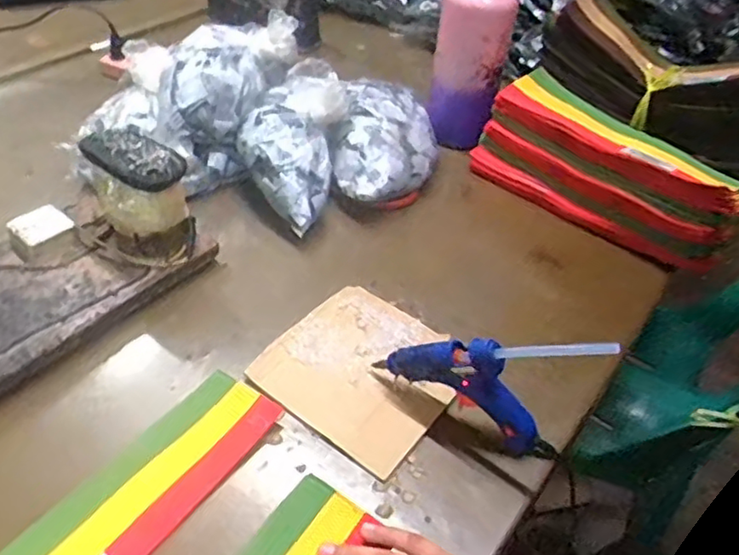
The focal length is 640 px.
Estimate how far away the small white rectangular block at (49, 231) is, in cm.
61.5
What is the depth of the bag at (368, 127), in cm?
77.5
